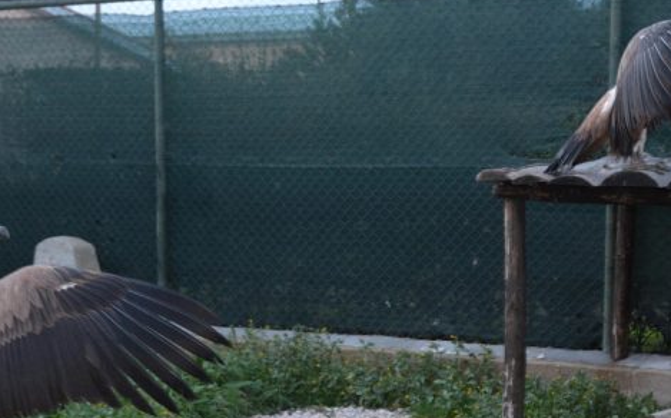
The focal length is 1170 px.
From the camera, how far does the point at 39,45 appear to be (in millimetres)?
8324

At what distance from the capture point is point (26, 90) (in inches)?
329

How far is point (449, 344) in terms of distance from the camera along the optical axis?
7012mm

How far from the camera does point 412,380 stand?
664cm

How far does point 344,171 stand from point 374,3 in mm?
1060

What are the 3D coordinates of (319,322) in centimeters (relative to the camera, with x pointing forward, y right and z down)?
(749, -10, 73)

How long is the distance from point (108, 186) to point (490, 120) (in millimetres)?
2742

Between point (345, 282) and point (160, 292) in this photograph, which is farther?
point (345, 282)

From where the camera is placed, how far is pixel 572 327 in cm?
677

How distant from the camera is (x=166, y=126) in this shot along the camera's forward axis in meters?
7.88

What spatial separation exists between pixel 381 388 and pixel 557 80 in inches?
80.9

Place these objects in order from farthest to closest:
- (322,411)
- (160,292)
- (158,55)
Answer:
1. (158,55)
2. (322,411)
3. (160,292)

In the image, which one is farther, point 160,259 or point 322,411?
point 160,259

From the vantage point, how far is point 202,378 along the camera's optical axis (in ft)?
11.6

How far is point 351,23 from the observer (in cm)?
738

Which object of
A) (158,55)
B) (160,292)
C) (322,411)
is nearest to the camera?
(160,292)

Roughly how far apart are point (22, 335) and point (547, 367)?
11.9 feet

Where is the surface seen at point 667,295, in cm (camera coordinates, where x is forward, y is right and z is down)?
(658, 187, 49)

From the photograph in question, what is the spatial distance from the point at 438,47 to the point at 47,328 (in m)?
4.02

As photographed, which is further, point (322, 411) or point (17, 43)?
point (17, 43)

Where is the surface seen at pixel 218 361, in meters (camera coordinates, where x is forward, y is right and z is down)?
(3.62, -0.37, 0.48)

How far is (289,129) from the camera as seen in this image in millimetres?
7543

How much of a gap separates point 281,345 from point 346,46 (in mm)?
1934
